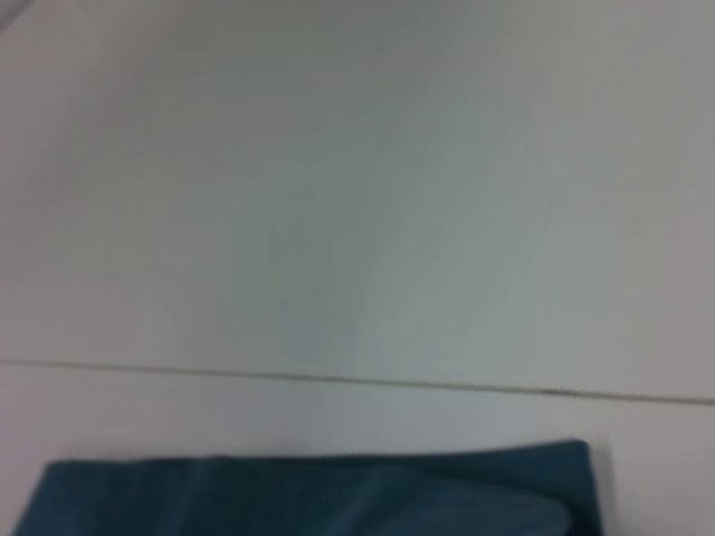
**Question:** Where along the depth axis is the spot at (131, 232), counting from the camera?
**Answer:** 48.3cm

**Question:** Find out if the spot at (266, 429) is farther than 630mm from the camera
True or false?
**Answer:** false

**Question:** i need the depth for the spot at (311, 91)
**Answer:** 55.7cm

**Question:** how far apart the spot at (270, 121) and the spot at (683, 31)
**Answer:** 30.8cm

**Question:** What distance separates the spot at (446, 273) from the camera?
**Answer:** 38.1cm

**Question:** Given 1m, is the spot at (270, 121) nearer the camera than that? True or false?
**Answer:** true

